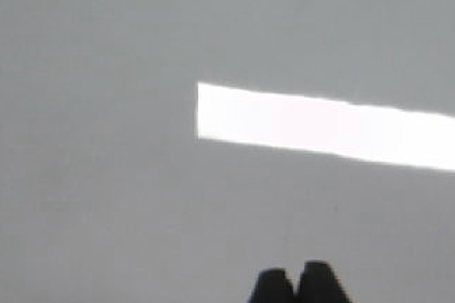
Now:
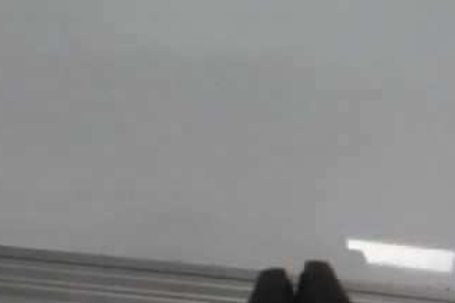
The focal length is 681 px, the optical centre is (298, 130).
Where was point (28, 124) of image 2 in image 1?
out of view
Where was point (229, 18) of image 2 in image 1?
out of view
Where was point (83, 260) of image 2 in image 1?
out of view
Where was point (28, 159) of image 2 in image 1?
out of view
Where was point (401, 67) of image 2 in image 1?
out of view
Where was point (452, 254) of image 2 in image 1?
out of view
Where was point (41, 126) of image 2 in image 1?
out of view
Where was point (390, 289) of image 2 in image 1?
out of view
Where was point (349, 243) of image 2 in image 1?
out of view
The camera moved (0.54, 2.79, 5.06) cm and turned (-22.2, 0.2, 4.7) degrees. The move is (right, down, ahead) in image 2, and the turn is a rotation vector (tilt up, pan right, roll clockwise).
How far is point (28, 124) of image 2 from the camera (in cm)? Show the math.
Match in image 1: out of view, so can't triangulate
Depth ≈ 18.2 cm
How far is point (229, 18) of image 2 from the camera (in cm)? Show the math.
Match in image 1: out of view, so can't triangulate
Depth ≈ 18.5 cm
